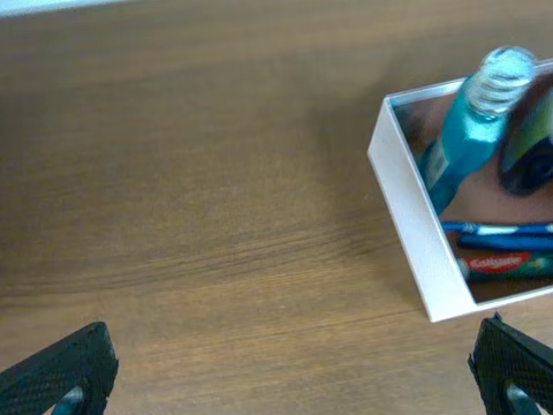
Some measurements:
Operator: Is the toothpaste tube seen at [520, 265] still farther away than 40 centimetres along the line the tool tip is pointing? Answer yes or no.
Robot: no
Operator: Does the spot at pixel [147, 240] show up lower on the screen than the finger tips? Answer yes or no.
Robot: no
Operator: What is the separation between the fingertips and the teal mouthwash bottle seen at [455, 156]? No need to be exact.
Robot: around 24 centimetres
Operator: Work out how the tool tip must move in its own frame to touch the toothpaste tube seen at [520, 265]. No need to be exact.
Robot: right by 21 centimetres, down by 13 centimetres and forward by 22 centimetres
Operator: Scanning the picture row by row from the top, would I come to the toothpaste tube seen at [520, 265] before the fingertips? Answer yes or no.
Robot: yes
